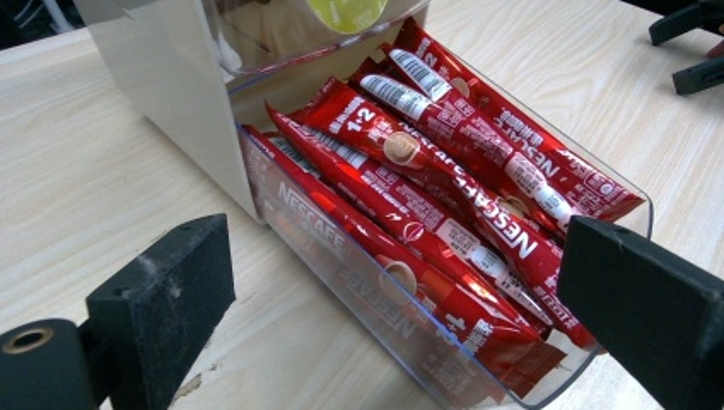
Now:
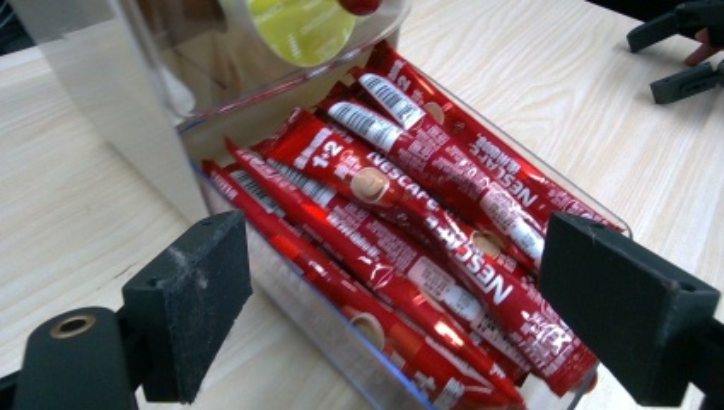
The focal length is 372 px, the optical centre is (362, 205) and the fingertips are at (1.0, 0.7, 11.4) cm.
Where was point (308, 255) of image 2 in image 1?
[343, 210]
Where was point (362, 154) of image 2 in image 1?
[393, 121]
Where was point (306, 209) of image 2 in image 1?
[341, 168]
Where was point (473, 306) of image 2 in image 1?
[498, 265]
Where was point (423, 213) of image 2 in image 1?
[452, 173]
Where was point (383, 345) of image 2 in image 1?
[415, 290]
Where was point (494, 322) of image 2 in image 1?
[518, 279]
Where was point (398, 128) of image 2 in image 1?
[427, 99]
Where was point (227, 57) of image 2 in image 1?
[274, 21]
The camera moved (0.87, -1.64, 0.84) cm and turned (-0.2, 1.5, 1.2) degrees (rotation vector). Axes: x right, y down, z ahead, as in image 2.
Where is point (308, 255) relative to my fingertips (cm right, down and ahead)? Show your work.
In image 1: (343, 210)
Lens distortion: small
Corrected for the turn = (343, 210) rotated by (0.2, -1.5, -1.2) degrees = (333, 209)
Shift in y = 209 - 255 = -46 px
Pixels from centre = 209 - 205 = 4 px
Depth = (focal length * move down - pixels from centre * move ahead) / shift = (372 * (-1.64) - 4 * 0.84) / (-46) = (-610.08 - 3.36) / (-46) = -613.44 / (-46) = 13.3 cm
Right of the camera = (x - centre x) * depth / focal length = (308 - 362) * 13.3 / 372 = -1.9 cm
Down from the camera = (y - centre y) * depth / focal length = (255 - 205) * 13.3 / 372 = 1.8 cm
From the fingertips = (right, down, depth) - fingertips = (-1.9, 1.8, 13.3) - (1.0, 0.7, 11.4) = (-2.9, 1.1, 1.9) cm
If I closed now, would that point be between the fingertips? no
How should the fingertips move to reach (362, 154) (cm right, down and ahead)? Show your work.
In image 1: (393, 121)
Lens distortion: small
Corrected for the turn = (393, 121) rotated by (0.2, -1.5, -1.2) degrees = (381, 119)
Shift in y = 119 - 154 = -35 px
Pixels from centre = 119 - 205 = -86 px
Depth = (focal length * move down - pixels from centre * move ahead) / shift = (372 * (-1.64) - (-86) * 0.84) / (-35) = (-610.08 - (-72.24)) / (-35) = -537.84 / (-35) = 15.4 cm
Right of the camera = (x - centre x) * depth / focal length = (362 - 362) * 15.4 / 372 = 0.0 cm
Down from the camera = (y - centre y) * depth / focal length = (154 - 205) * 15.4 / 372 = -2.1 cm
From the fingertips = (right, down, depth) - fingertips = (0.0, -2.1, 15.4) - (1.0, 0.7, 11.4) = (-1.0, -2.8, 4.0) cm
If I closed now, would that point be between the fingertips? no
